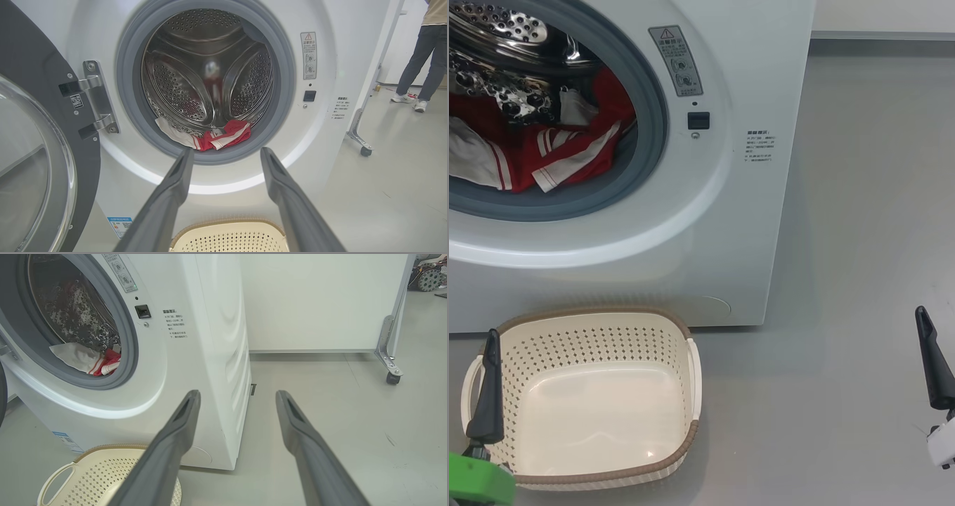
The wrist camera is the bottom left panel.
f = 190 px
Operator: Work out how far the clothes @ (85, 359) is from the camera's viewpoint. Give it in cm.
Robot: roughly 50.3 cm
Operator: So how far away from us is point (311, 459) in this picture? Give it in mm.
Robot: roughly 65 mm
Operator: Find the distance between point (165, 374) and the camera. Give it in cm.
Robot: roughly 35.5 cm
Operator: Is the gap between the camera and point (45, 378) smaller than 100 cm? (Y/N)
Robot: Y
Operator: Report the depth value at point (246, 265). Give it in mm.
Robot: roughly 734 mm
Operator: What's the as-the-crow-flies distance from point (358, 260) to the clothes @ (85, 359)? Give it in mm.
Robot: roughly 914 mm
